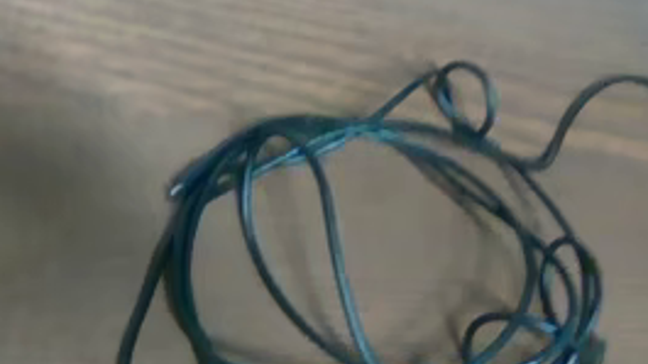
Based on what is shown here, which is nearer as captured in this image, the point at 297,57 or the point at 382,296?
the point at 382,296

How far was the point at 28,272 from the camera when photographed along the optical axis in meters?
0.33

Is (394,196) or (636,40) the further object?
(636,40)

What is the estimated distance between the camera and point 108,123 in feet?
1.22

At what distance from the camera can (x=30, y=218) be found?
336 mm

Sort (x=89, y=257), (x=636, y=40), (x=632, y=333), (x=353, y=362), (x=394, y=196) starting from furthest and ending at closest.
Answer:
(x=636, y=40), (x=632, y=333), (x=394, y=196), (x=353, y=362), (x=89, y=257)

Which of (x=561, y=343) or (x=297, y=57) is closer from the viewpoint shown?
(x=561, y=343)

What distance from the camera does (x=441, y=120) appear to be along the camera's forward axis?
470 millimetres

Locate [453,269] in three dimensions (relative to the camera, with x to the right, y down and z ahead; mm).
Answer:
(66, 46, 426)

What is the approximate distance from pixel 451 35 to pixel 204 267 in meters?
0.23

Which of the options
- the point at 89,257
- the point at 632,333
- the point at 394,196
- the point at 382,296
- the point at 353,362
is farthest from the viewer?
the point at 632,333

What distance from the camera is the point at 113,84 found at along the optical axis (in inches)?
15.11

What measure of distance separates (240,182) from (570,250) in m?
0.20

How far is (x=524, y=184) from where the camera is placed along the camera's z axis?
1.561 ft

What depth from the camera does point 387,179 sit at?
433 millimetres

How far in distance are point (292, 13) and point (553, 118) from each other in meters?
0.18

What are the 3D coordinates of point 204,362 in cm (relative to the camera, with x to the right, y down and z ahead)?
(-5.2, 7.8, 33.9)

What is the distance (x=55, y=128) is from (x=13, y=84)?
1.16 inches

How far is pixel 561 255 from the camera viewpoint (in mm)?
462

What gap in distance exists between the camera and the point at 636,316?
18.44 inches

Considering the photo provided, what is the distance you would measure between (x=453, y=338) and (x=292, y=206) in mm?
104

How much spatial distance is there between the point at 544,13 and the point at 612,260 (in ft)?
0.58

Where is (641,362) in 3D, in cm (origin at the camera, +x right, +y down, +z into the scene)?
(17.1, 9.8, 45.4)
